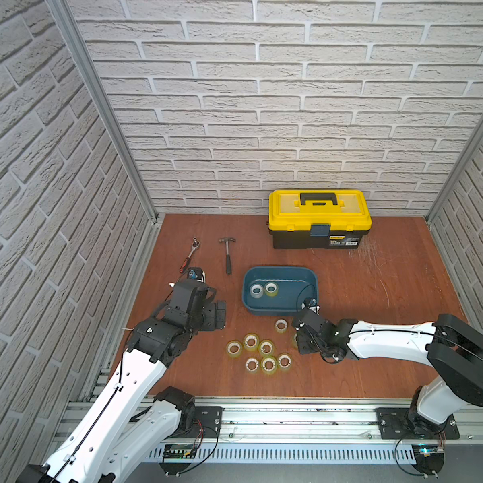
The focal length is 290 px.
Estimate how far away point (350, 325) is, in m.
0.641
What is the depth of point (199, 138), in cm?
100.4
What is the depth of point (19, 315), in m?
0.620
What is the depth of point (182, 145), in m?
1.019
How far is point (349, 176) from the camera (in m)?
1.121
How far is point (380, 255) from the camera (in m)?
1.109
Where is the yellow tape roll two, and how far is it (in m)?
(233, 348), 0.874 m
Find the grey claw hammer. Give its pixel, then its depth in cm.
(227, 240), 114.0 cm
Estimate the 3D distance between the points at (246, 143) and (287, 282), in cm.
50.5
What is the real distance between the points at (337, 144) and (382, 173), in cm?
22.8
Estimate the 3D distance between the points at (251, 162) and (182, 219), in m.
0.393
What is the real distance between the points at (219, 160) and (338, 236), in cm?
51.6
